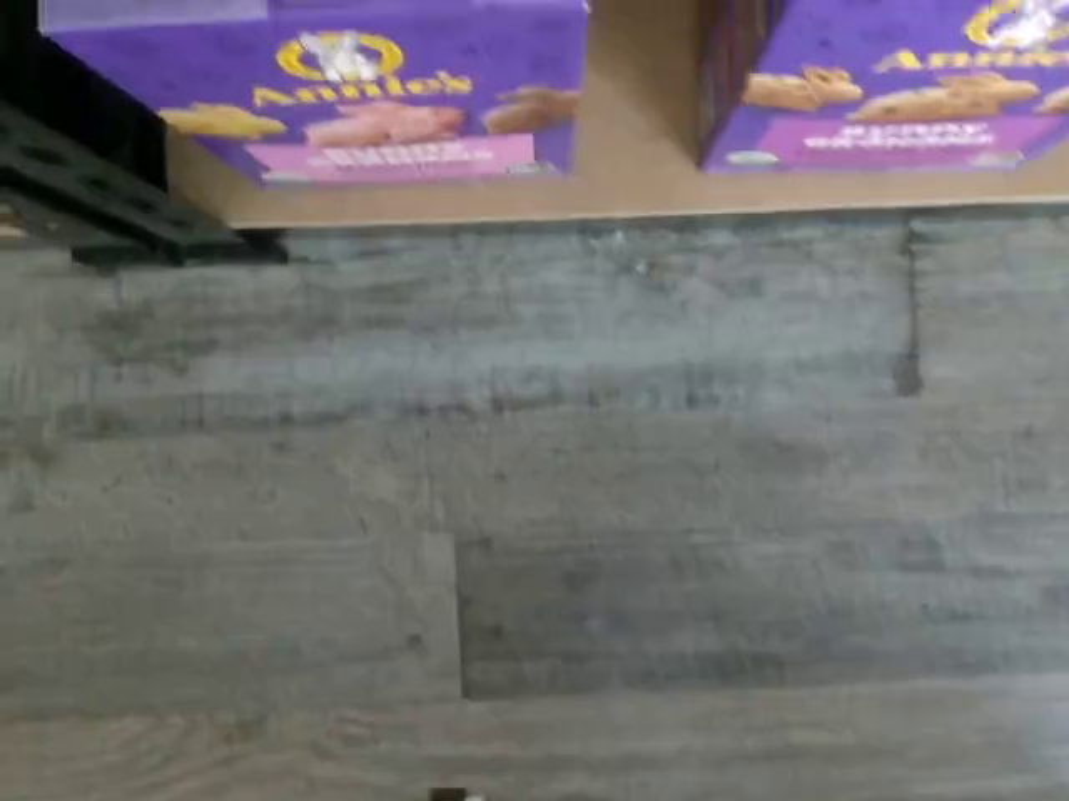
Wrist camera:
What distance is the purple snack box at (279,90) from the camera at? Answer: Looks like 30.1 cm.
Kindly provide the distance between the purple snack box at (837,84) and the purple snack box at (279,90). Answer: The distance is about 17.6 cm.
